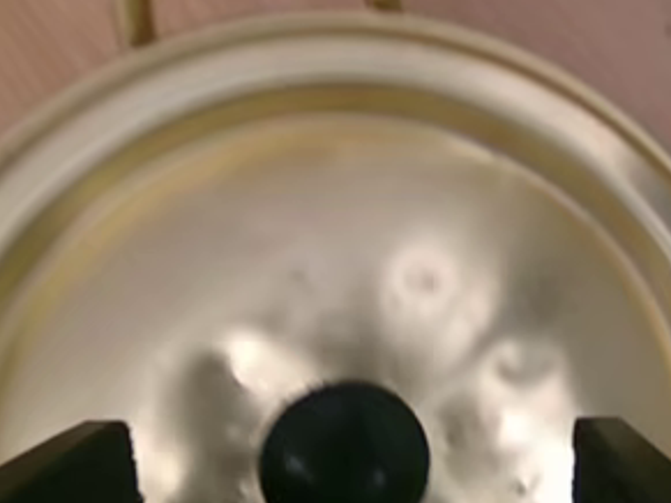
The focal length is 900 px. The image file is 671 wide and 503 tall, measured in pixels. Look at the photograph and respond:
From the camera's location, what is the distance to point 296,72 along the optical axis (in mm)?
175

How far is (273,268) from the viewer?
17.1 cm

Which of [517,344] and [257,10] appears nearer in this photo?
[517,344]

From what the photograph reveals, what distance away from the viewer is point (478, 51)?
17.5cm

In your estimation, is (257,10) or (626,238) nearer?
(626,238)

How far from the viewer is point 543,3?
0.840 ft

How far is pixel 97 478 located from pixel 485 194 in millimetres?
93

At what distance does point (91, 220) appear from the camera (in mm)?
172

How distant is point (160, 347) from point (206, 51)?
57 millimetres

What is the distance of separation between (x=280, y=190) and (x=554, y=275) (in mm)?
56

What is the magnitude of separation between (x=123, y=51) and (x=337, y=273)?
12.2cm

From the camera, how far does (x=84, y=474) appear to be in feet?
0.363

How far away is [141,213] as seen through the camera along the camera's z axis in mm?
174

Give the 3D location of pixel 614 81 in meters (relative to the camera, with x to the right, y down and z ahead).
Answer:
(0.080, -0.049, 0.250)

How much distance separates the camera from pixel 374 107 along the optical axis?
17.7 cm

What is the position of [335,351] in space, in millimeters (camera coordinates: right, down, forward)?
(0, 18, 167)

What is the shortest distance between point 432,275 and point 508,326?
0.057 feet

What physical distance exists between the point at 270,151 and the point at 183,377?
46mm

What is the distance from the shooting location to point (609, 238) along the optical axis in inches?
6.82

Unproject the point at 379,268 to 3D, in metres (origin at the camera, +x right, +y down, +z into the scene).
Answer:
(0.009, 0.003, 0.171)
